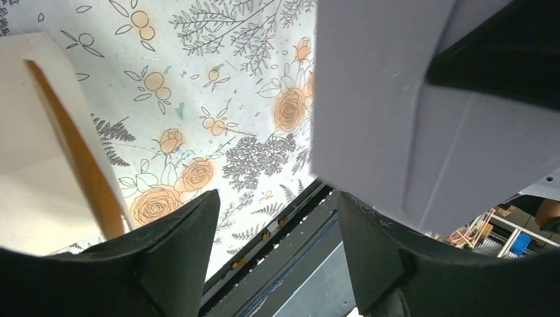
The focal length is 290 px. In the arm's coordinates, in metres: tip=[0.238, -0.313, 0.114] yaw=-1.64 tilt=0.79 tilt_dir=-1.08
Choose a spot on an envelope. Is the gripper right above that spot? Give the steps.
Envelope: at (63, 203)
Going straight down, the gripper lands at: (190, 137)
Gap right in the image ≈ -0.089 m
Gap up in the image ≈ -0.021 m
Image right, in the arm's axes = (cos(yaw), sin(yaw)) = (cos(-1.64), sin(-1.64)) = (-0.069, -0.998)
Image up, in the arm's axes = (-sin(yaw), cos(yaw)) = (0.998, -0.069)
Move = gap right · image right + gap up · image up = -0.089 · (-0.069, -0.998) + (-0.021) · (0.998, -0.069) = (-0.015, 0.090) m
New position = tip + move = (0.238, -0.313) + (-0.015, 0.090) = (0.223, -0.223) m
Length of the move = √((-0.015)² + 0.090²) = 0.091 m
Lined up (within 0.02 m)? 0.091 ≥ 0.02, so no
